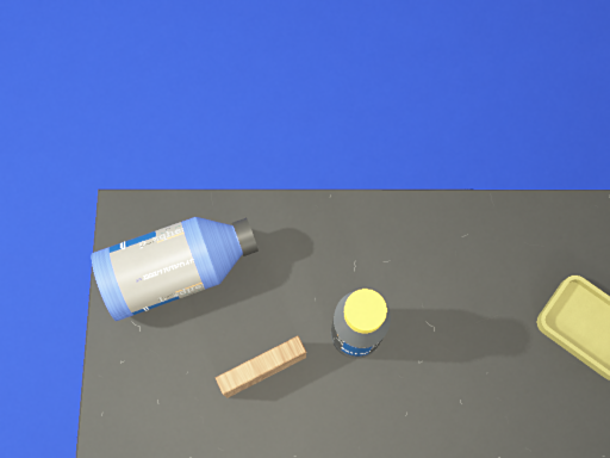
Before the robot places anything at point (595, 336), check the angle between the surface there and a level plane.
0°
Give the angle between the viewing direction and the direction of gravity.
17°
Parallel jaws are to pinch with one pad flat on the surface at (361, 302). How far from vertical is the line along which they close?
0°
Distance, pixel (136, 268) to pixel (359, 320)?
18.4 cm
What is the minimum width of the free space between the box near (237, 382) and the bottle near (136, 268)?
6.9 cm
